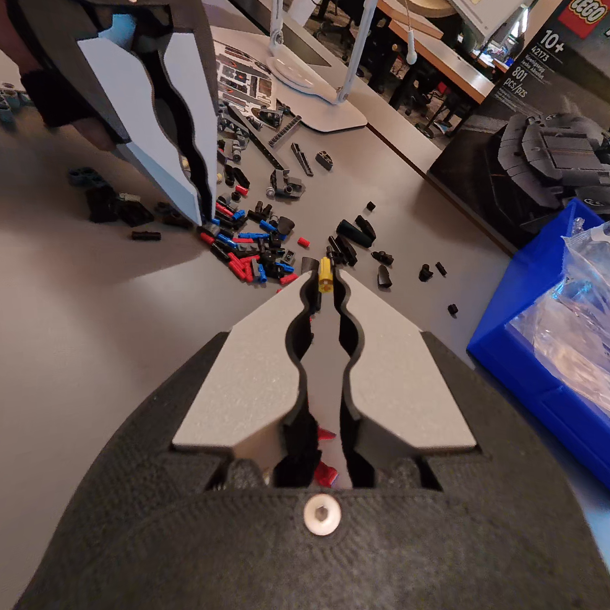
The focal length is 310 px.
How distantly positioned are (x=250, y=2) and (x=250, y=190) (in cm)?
56.6

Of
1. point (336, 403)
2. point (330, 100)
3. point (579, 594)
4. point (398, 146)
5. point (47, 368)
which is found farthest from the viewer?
point (398, 146)

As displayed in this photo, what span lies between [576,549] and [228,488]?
5.9cm

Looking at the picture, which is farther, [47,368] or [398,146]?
[398,146]

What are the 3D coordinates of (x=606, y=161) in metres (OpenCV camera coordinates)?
(0.382, -0.182, 0.360)

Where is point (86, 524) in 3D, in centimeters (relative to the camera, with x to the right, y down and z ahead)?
(-3.6, 3.7, 5.4)

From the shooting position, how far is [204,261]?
217mm

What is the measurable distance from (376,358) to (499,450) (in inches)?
1.34

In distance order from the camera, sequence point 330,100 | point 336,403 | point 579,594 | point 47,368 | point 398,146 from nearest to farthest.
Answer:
point 579,594 → point 47,368 → point 336,403 → point 330,100 → point 398,146

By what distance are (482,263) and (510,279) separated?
0.057 m

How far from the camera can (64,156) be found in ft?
0.716

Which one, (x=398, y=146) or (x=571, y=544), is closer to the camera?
(x=571, y=544)

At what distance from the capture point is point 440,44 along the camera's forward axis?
5.796ft

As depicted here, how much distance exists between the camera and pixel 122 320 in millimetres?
174

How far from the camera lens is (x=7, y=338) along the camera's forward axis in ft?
0.491

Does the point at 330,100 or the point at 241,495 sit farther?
the point at 330,100

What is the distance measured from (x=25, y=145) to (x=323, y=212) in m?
0.221

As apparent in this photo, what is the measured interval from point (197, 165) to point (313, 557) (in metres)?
0.213

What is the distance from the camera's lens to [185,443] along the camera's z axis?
6.6 centimetres

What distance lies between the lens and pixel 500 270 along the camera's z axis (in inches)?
15.79

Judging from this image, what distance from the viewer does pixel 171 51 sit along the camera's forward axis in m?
0.168

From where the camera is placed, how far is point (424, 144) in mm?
563

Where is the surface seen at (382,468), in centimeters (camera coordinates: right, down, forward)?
(1.9, 3.8, 7.1)
